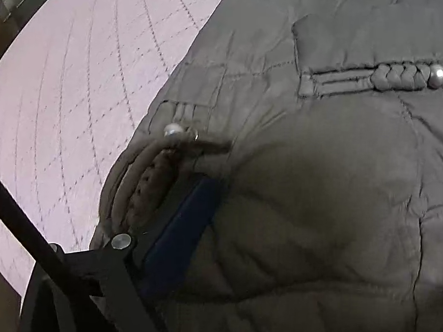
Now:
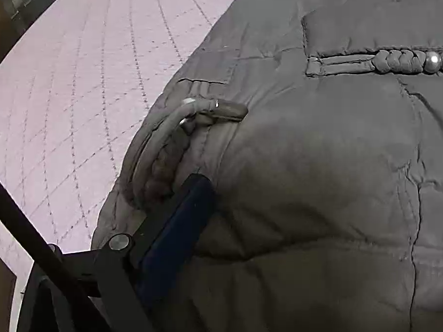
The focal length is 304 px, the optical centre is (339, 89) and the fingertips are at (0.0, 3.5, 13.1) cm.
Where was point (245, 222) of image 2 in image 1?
[236, 260]
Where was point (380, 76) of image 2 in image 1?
[379, 95]
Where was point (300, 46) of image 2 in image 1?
[291, 60]
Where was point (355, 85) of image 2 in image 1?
[352, 107]
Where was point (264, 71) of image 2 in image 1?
[252, 92]
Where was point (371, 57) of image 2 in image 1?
[370, 73]
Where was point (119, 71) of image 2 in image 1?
[105, 83]
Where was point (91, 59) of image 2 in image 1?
[77, 70]
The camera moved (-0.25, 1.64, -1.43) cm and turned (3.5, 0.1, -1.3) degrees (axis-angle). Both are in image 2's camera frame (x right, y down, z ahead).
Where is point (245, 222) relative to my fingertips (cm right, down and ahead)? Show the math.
Match in image 1: (236, 260)
Lens distortion: too large to triangulate
Depth ≈ 9.7 cm
Right of the camera ≈ -3.3 cm
Down from the camera ≈ 4.7 cm
From the fingertips = (right, down, depth) - fingertips = (-3.3, 4.7, 9.7) - (0.0, 3.5, 13.1) = (-3.3, 1.2, -3.4) cm
Would the fingertips close on that exact spot? maybe
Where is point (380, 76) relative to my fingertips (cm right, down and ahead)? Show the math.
Match in image 1: (379, 95)
Lens distortion: small
Without the rotation = (379, 95) rotated by (-3.5, -0.1, 1.3) degrees = (378, 115)
Parallax in y = 115 - 76 = 39 px
Pixels from centre = 115 - 89 = 26 px
Depth = (focal length * move down - pixels from centre * move ahead) / parallax = (304 * 1.64 - 26 * (-1.43)) / 39 = (498.56 - (-37.18)) / 39 = 535.74 / 39 = 13.7 cm
Right of the camera = (x - centre x) * depth / focal length = (380 - 339) * 13.7 / 304 = 1.8 cm
Down from the camera = (y - centre y) * depth / focal length = (76 - 89) * 13.7 / 304 = -0.6 cm
From the fingertips = (right, down, depth) - fingertips = (1.8, -0.6, 13.7) - (0.0, 3.5, 13.1) = (1.8, -4.1, 0.6) cm
Would the fingertips close on that exact spot? no
